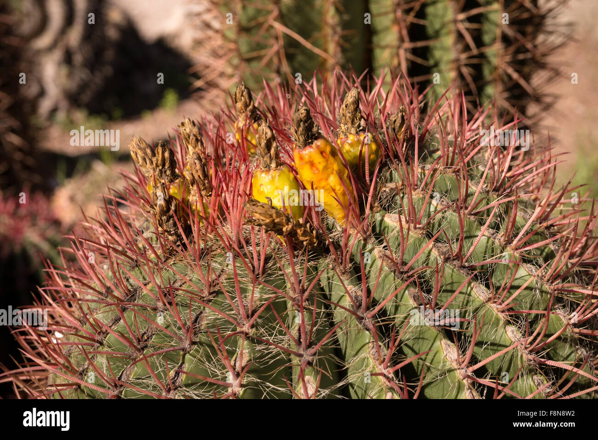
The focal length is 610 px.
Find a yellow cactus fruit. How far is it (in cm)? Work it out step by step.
Location: (320, 166)
Endpoints: (296, 110), (344, 220)
Apparent size = sqrt((344 - 296)^2 + (220 - 110)^2) = 120 px
Actual size ≈ 6.2 cm
Distance from the camera = focal length * actual size / apparent size = 610 * 6.2 / 120 = 31.5 cm
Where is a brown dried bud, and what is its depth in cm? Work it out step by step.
Location: (278, 222)
Endpoints: (244, 205), (317, 242)
Apparent size = sqrt((317 - 244)^2 + (242 - 205)^2) = 82 px
Actual size ≈ 3.9 cm
Distance from the camera = focal length * actual size / apparent size = 610 * 3.9 / 82 = 29.0 cm
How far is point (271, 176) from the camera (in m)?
0.308
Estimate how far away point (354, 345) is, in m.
0.293
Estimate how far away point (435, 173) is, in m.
0.329
